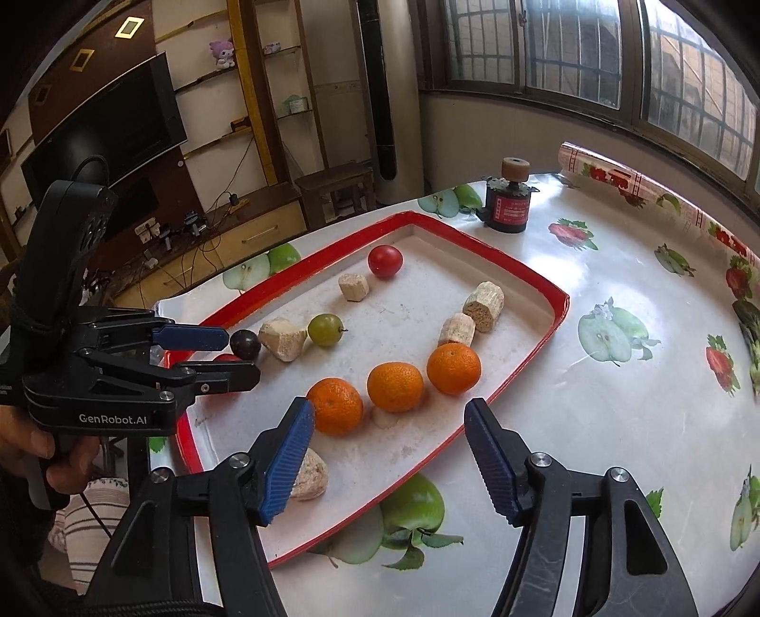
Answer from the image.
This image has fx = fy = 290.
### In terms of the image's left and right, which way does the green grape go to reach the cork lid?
Right.

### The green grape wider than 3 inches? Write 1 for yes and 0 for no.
0

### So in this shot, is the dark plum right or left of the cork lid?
Left.

